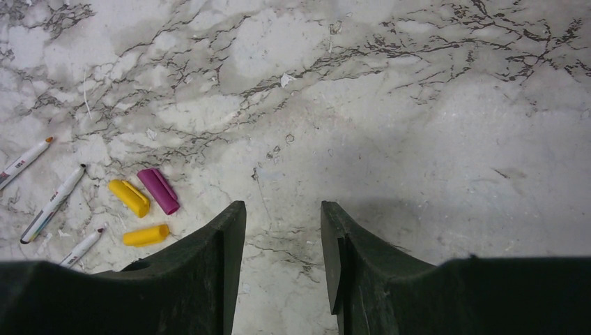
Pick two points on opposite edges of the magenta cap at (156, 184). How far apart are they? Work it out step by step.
Actual span ≈ 4.1 cm
Edges: (145, 169), (175, 210)
Apparent span = √((175 - 145)² + (210 - 169)²) = 51 px
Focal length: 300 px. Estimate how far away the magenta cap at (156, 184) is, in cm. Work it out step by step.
Distance = focal length × actual span / apparent span = 300 × 4.1 / 51 = 24.1 cm
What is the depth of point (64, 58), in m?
0.27
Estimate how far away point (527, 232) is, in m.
0.15
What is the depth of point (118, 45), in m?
0.24
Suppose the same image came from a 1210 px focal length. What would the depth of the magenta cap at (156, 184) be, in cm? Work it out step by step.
Distance = focal length × actual span / apparent span = 1210 × 4.1 / 51 = 97.3 cm
